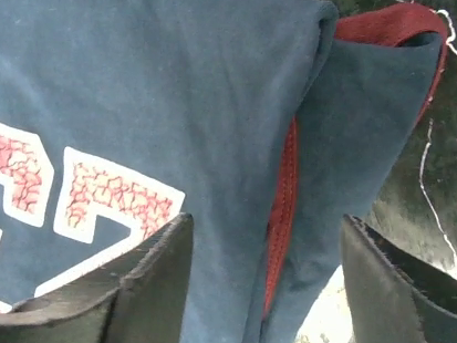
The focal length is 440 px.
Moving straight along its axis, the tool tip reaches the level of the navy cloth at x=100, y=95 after 1.9 in.
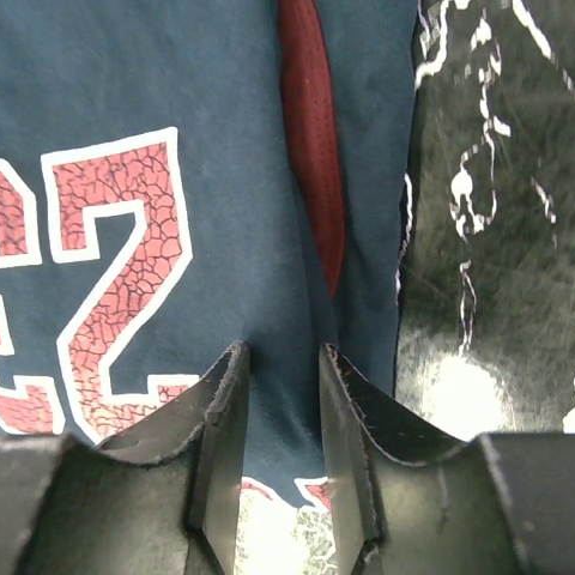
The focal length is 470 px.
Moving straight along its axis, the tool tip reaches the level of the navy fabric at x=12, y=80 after 3.3 in.
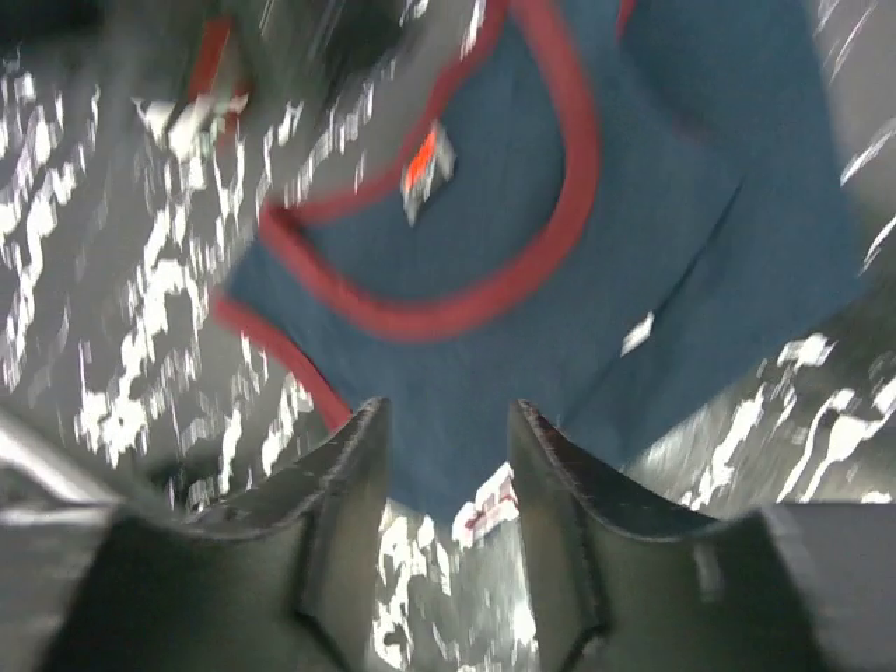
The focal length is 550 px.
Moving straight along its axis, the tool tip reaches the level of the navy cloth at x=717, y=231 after 5.8 in.
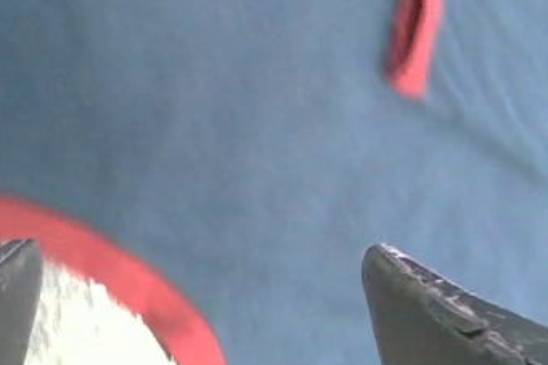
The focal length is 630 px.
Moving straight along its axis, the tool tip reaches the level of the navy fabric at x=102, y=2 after 3.8 in.
